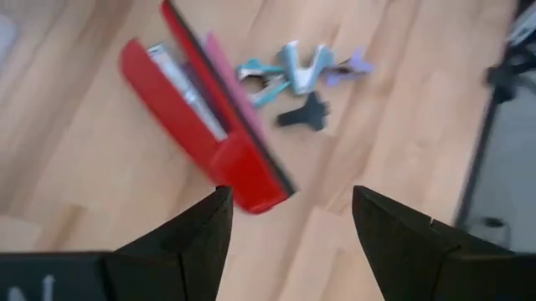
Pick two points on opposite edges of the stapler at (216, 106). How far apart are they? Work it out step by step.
True size ≈ 6.7 cm
Endpoints: (175, 140), (241, 87)
Apparent size = sqrt((241 - 175)^2 + (140 - 87)^2) = 85 px
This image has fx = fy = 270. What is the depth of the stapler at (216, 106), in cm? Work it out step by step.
Depth = focal length * true size / apparent size = 270 * 6.7 / 85 = 21.3 cm
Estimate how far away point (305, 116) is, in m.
0.263
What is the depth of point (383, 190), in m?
0.321
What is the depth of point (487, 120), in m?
0.371
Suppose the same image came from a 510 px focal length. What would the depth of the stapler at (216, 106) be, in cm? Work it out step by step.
Depth = focal length * true size / apparent size = 510 * 6.7 / 85 = 40.2 cm
